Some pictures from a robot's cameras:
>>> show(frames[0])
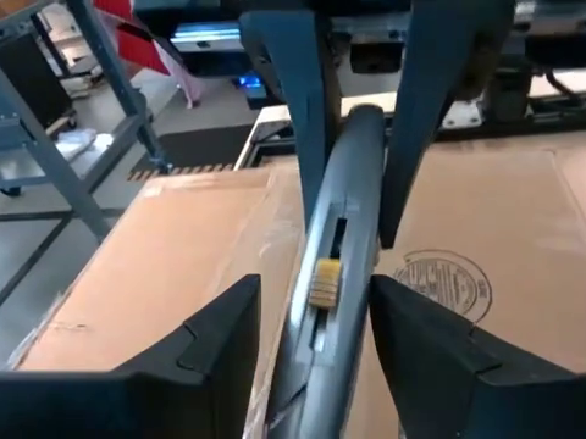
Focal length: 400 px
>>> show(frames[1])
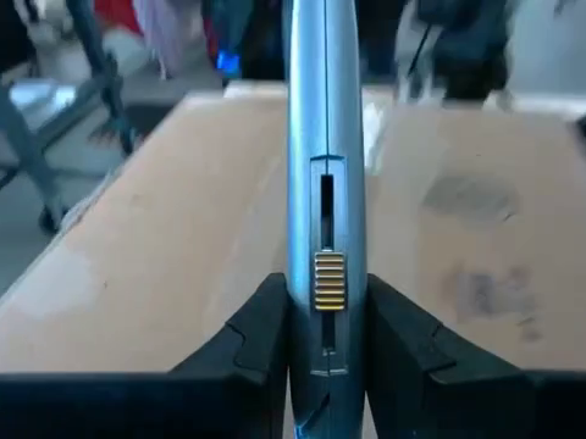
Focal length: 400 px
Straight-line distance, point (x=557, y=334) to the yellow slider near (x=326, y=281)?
14.7 cm

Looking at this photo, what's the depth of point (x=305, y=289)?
8.5 cm

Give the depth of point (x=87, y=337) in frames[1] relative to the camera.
17.8 cm

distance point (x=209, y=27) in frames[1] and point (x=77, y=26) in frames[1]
97.8 cm

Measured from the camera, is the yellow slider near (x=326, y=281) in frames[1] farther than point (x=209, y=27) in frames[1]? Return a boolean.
false

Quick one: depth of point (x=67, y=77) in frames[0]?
349.3 cm

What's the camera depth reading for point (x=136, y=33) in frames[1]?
264.5 cm

